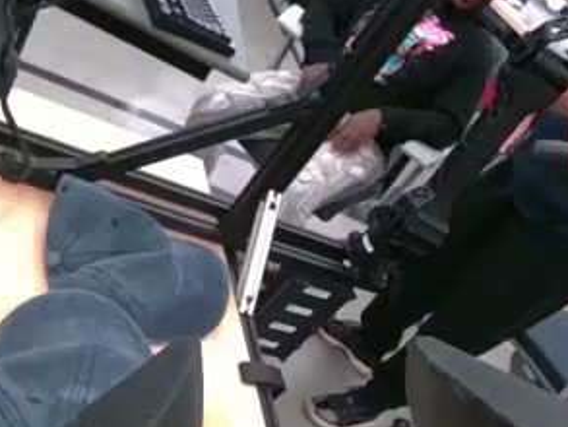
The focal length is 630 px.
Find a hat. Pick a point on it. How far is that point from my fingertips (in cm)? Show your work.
Where the fingertips would meet: pixel (298, 357), depth: about 11.0 cm
Hat: pixel (115, 259), depth: about 61.3 cm
Forward = object depth - fingertip depth = 61.3 - 11.0 = 50.3 cm
Right of the fingertips: about -13.1 cm
Down from the fingertips: about -0.8 cm
Distance = sqrt(forward^2 + right^2 + down^2) = sqrt(50.3^2 + (-13.1)^2 + (-0.8)^2) = 52.0 cm
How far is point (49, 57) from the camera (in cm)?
266.1
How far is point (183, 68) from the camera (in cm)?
112.6
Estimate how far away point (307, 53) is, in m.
2.141
